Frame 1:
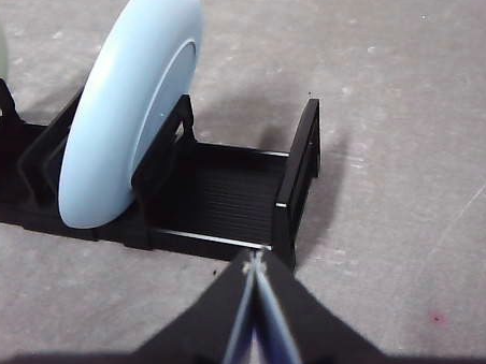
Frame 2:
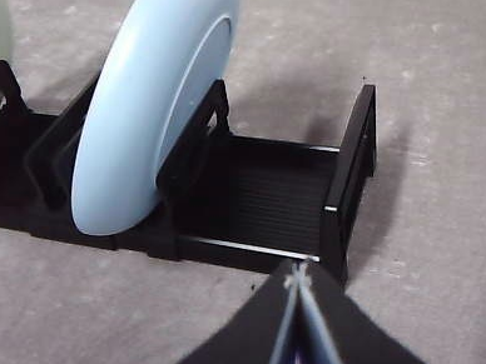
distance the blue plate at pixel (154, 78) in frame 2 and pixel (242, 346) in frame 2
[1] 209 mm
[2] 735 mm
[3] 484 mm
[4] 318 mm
[1]
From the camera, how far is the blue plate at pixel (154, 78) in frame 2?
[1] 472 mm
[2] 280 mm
[2]
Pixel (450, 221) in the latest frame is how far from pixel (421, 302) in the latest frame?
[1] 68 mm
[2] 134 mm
[1]
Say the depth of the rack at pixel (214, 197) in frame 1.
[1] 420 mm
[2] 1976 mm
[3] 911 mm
[1]
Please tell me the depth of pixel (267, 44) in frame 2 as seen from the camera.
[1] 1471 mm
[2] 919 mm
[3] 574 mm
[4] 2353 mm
[3]
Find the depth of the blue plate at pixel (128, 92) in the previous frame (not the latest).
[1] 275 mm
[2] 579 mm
[1]
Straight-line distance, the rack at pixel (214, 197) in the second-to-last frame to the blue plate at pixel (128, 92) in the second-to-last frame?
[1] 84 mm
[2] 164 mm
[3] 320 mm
[2]
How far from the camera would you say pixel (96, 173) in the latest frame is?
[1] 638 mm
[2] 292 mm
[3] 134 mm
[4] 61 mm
[2]
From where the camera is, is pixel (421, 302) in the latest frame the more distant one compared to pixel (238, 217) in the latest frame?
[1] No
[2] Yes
[1]
